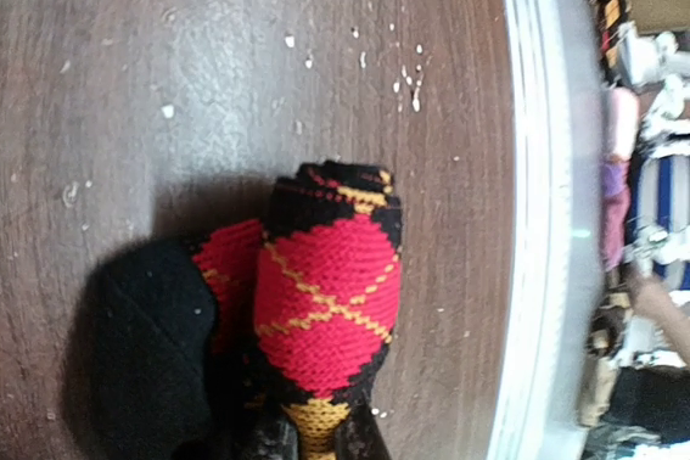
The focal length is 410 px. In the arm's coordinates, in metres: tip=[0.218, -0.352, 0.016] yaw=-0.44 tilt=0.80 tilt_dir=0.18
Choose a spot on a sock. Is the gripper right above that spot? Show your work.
Sock: pixel (329, 263)
Spot straight below the gripper: (277, 378)
Gap right in the picture ≈ -0.013 m (measured parallel to the ground, though from here the point appears right of the landing spot)
Gap up in the picture ≈ 0.039 m
Picture right, in the arm's axes = (cos(yaw), sin(yaw)) = (cos(-0.44), sin(-0.44)) = (0.905, -0.426)
Picture up, in the arm's axes = (-sin(yaw), cos(yaw)) = (0.426, 0.905)
Move = gap right * picture right + gap up * picture up = -0.013 * (0.905, -0.426) + 0.039 * (0.426, 0.905) = (0.005, 0.041) m
Goal = tip + move = (0.218, -0.352) + (0.005, 0.041) = (0.223, -0.311) m
Length of the move = sqrt(0.005^2 + 0.041^2) = 0.041 m
Lined up (within 0.02 m)? 0.041 >= 0.02, so no
